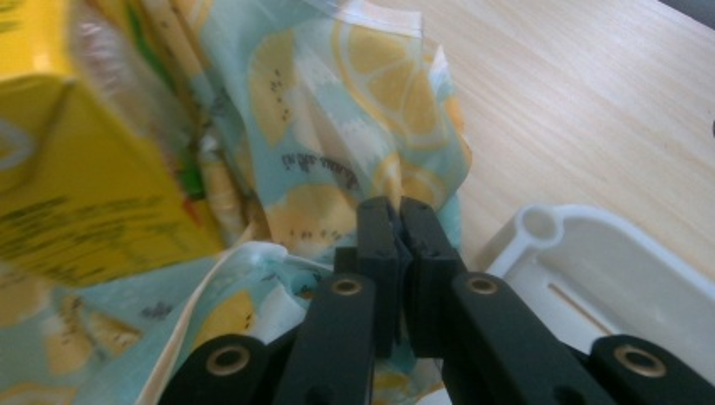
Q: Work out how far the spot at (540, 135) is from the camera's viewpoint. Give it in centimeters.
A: roughly 22.1 centimeters
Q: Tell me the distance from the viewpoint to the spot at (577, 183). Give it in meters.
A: roughly 0.208 meters
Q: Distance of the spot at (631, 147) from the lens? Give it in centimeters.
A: roughly 22.1 centimeters
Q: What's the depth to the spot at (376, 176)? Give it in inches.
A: roughly 4.2 inches
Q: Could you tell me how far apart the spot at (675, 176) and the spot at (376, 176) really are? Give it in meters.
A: roughly 0.210 meters
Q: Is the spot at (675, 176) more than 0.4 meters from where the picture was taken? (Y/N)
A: N
